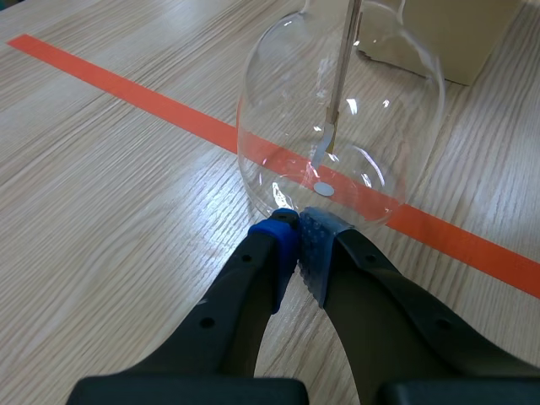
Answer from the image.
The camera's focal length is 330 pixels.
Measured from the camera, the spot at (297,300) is 159 mm away.
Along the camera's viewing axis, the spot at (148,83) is 255 mm out.
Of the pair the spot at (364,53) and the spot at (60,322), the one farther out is the spot at (364,53).
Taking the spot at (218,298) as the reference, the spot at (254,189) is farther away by 112 mm.
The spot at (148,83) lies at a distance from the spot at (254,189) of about 133 mm.
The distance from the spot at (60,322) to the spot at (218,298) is 113 mm.
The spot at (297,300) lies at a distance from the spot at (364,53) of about 220 mm.
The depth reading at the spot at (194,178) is 202 mm.
